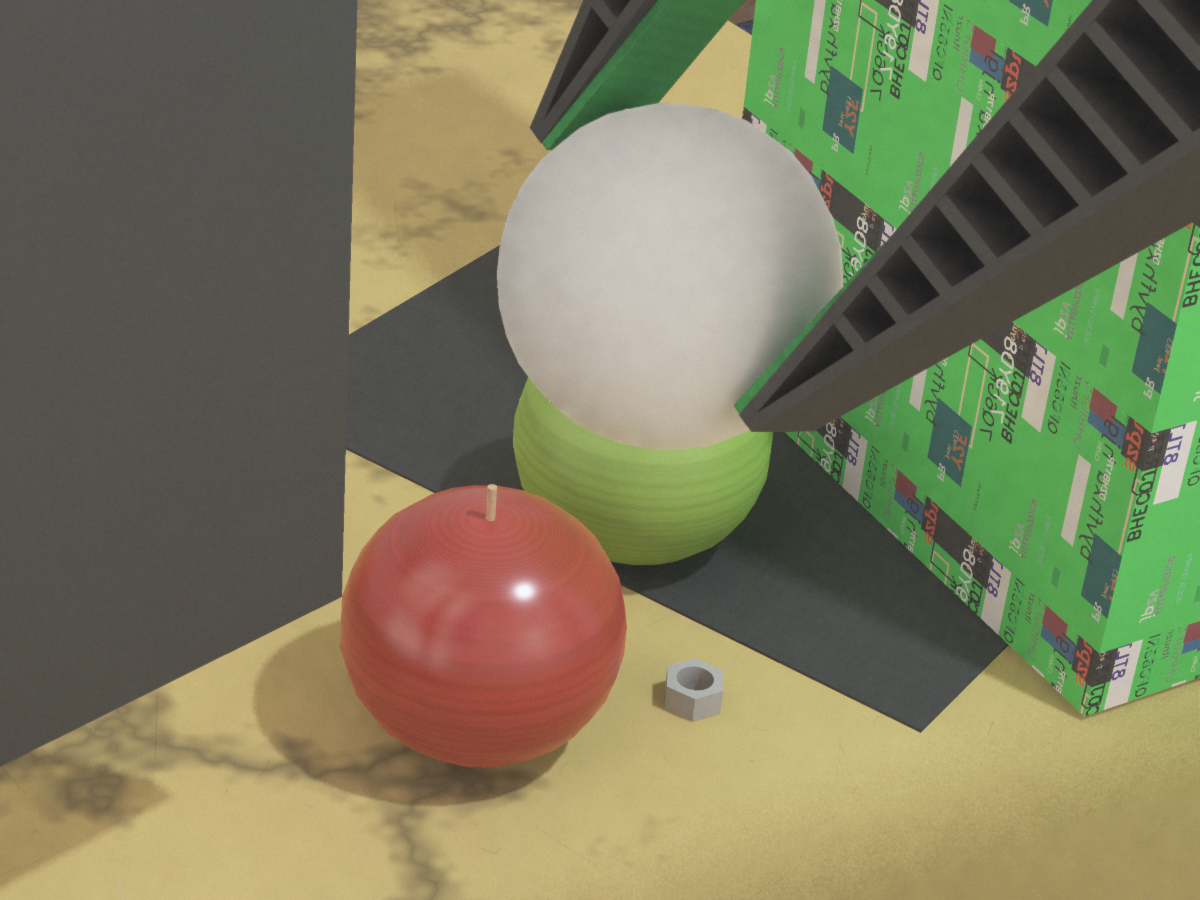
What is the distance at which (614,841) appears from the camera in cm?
68.7

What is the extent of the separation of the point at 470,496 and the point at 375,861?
3.93 inches

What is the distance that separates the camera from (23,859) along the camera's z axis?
664 mm

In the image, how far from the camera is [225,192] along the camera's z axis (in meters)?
0.544

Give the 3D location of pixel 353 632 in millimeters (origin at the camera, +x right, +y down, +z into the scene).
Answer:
(-65, 48, 681)

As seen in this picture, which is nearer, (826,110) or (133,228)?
(133,228)

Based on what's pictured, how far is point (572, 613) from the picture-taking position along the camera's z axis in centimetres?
67.2

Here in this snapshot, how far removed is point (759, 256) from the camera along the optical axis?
0.383 meters

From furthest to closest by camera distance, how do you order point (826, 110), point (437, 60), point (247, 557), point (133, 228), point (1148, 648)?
point (437, 60), point (826, 110), point (1148, 648), point (247, 557), point (133, 228)

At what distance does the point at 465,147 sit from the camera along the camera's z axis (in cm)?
101.0

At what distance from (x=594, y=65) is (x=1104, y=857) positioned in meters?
0.366

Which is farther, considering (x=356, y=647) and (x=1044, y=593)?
(x=1044, y=593)

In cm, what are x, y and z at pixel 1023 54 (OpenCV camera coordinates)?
(11.5, -10.8, 70.0)

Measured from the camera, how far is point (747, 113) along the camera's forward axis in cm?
83.1

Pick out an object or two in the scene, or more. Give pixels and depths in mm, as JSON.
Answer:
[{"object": "ball", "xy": [663, 271], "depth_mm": 380}]

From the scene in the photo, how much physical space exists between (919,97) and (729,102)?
320 mm

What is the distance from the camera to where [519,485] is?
819mm

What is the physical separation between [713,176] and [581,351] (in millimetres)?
33
